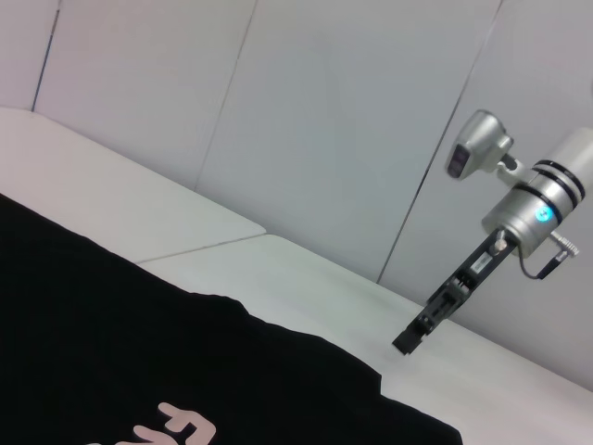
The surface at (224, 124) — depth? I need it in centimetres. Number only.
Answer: 97
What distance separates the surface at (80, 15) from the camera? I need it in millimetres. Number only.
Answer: 1030
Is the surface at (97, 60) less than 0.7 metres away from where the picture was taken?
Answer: No.
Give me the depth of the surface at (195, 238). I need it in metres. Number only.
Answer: 0.77
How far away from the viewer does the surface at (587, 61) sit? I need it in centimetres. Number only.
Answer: 76
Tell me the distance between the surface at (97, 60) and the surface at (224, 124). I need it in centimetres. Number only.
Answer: 28
